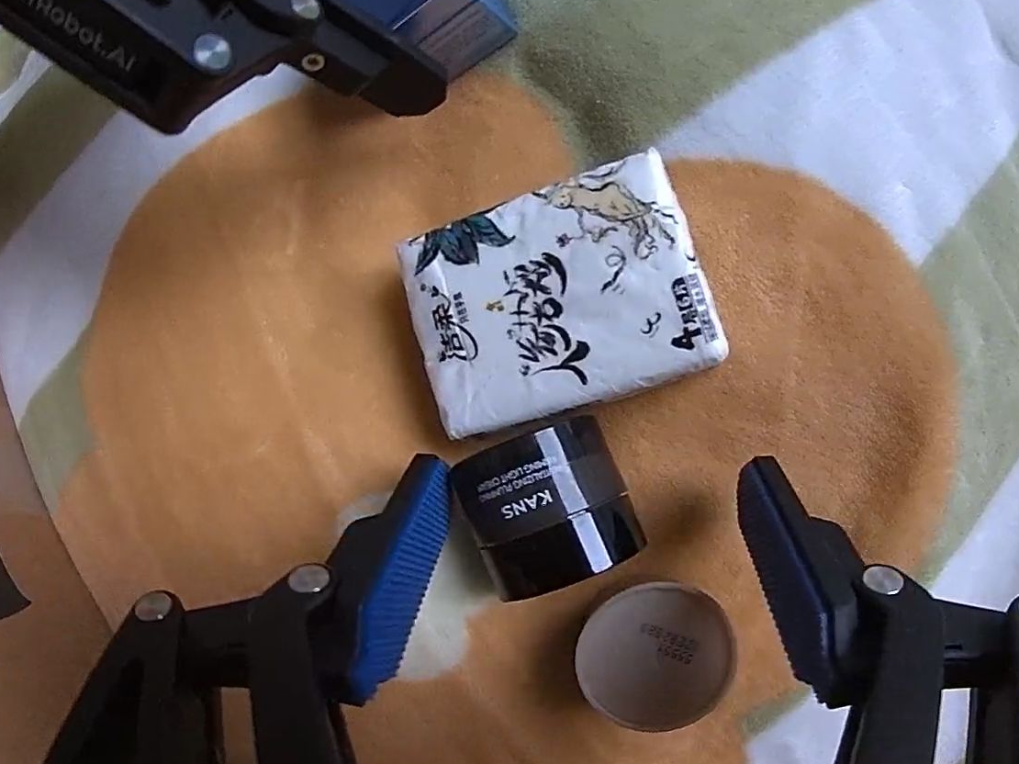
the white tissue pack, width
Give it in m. That'd be about 0.061 metres.
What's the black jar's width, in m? I'd put it at 0.033 metres.
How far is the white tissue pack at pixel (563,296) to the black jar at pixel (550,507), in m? Roughly 0.042 metres in a straight line.
